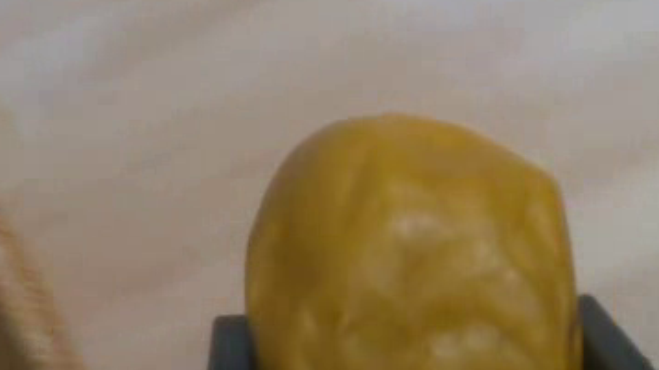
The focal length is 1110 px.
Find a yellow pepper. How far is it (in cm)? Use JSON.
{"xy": [411, 297], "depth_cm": 16.0}
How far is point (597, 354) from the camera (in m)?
0.161
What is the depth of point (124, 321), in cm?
33.6
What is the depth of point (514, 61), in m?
0.325
